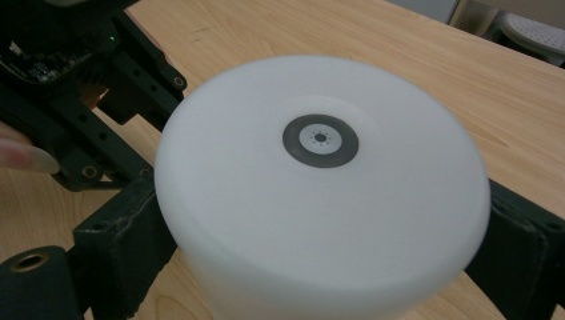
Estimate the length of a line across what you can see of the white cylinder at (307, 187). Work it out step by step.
Physical size ≈ 7.3 cm
Opposite edges: (156, 187), (488, 187)
Size in pixels = 488 − 156 = 332 px
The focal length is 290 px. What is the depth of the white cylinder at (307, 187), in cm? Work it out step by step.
Depth = focal length × physical size ÷ size in pixels = 290 × 7.3 ÷ 332 = 6.4 cm
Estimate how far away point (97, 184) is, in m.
0.123
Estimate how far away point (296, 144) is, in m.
0.068
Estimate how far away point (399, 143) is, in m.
0.070
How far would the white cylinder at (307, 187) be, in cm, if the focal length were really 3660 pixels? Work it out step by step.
Depth = focal length × physical size ÷ size in pixels = 3660 × 7.3 ÷ 332 = 80.5 cm
